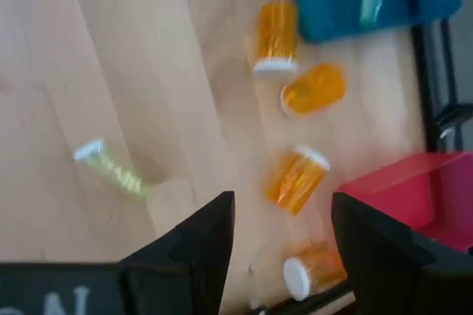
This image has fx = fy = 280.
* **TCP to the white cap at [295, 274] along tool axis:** 17cm
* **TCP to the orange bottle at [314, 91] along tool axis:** 18cm
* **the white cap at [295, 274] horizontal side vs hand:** right
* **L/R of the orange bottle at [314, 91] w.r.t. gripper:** right
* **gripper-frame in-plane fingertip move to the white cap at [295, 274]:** right by 3cm, then down by 19cm
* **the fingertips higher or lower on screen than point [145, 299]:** higher
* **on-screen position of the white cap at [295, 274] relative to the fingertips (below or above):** below
